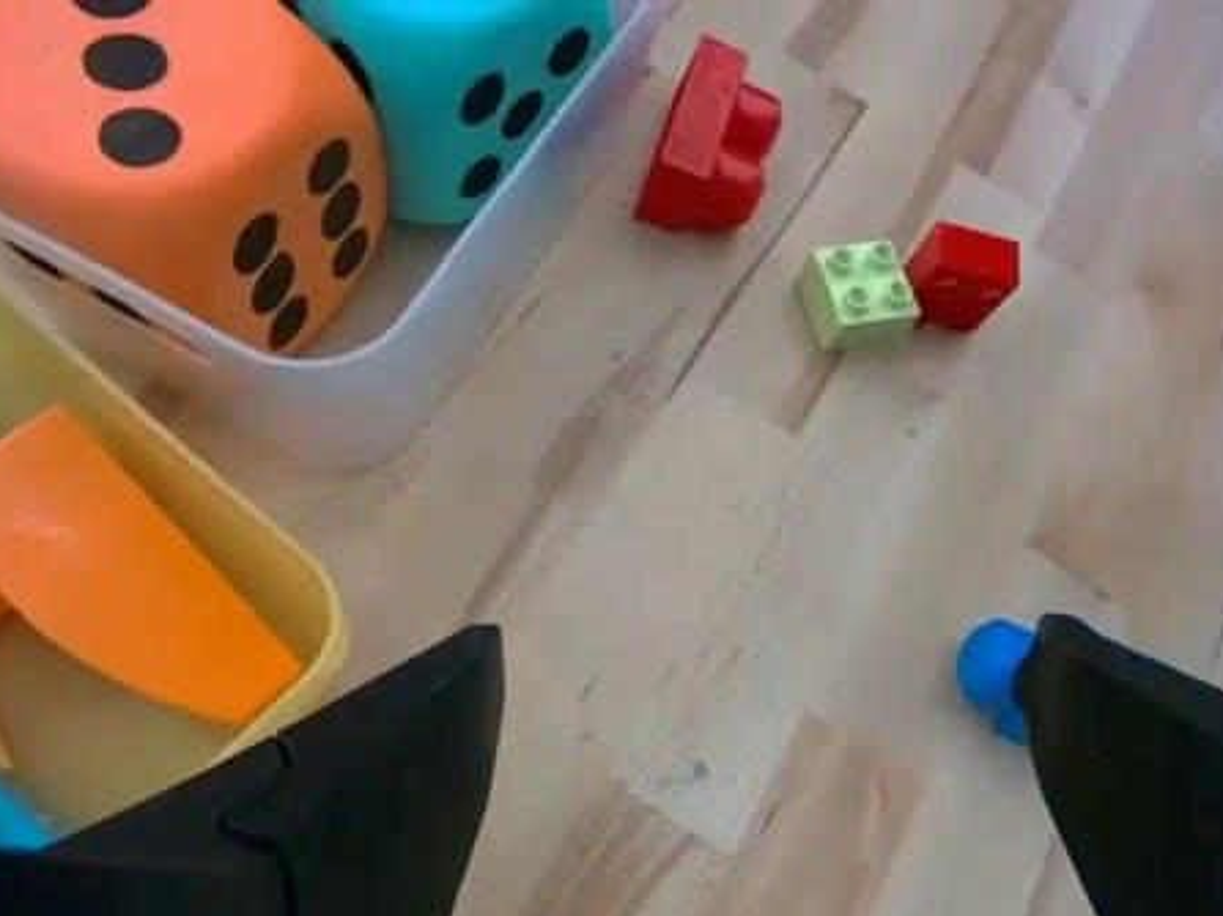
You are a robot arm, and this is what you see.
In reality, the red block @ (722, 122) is 37 millimeters wide.
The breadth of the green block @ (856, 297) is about 36 millimeters.
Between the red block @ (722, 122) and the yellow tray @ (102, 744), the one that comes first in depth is the yellow tray.
